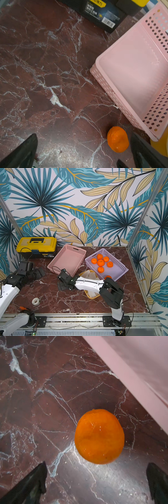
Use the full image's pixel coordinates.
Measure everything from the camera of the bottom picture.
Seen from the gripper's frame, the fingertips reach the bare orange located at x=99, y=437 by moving 0.4 centimetres right, 0.6 centimetres up and 3.3 centimetres forward.
